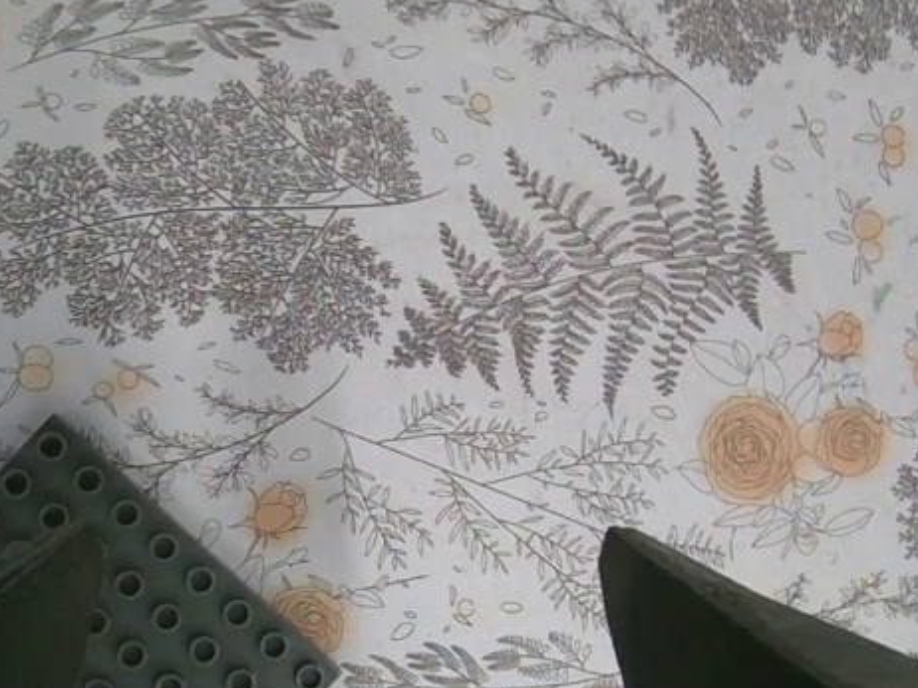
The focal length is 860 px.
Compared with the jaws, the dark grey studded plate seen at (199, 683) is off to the left.
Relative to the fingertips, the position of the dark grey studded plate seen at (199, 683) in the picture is lower.
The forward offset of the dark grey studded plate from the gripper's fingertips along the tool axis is 4 cm.
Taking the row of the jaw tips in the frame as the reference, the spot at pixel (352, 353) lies above it.
